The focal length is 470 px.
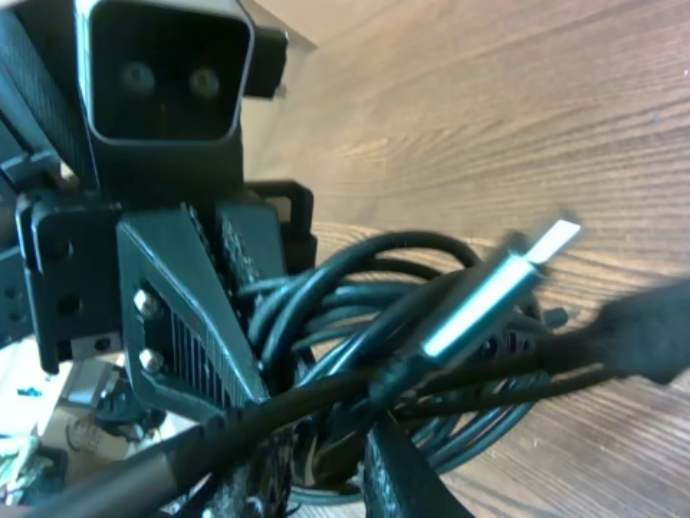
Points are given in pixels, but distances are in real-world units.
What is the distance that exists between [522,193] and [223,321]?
0.34 m

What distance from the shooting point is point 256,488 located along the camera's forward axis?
0.06 m

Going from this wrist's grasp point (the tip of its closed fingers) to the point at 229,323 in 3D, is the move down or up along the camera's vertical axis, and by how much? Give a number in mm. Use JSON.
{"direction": "up", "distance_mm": 18}

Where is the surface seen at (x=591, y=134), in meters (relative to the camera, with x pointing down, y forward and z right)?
(-0.095, 0.358, 0.188)

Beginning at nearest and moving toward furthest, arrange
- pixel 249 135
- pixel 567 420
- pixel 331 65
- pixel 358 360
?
pixel 358 360, pixel 567 420, pixel 331 65, pixel 249 135

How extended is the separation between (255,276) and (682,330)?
95 mm

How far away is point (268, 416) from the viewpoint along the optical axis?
0.243ft

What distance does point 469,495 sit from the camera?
1.082ft

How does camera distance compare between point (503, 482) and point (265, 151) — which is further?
point (265, 151)

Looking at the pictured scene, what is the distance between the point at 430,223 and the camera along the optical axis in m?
0.47

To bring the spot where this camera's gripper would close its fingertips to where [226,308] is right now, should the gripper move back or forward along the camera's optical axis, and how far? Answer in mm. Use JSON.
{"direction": "forward", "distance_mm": 24}

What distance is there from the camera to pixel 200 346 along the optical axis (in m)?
0.13

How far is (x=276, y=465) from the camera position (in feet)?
0.23

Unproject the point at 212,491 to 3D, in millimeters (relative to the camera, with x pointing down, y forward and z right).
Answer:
(32, 64, -18)

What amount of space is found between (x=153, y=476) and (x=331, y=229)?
1.904 ft

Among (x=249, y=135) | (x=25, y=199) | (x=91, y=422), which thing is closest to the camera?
(x=25, y=199)

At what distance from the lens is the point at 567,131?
0.38m

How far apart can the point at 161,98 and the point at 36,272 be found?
66 mm

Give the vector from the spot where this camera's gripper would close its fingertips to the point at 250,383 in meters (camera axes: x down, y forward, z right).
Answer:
(-0.006, 0.012, -0.019)

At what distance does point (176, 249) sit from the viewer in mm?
129

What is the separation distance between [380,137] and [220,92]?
0.51 metres

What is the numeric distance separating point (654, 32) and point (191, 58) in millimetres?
368

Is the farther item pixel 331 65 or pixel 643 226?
pixel 331 65

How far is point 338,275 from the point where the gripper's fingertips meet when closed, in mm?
32

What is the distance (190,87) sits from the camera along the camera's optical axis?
0.432 ft

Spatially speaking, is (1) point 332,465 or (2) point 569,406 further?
(2) point 569,406

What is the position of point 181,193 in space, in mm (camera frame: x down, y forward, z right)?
(-21, 150, -53)
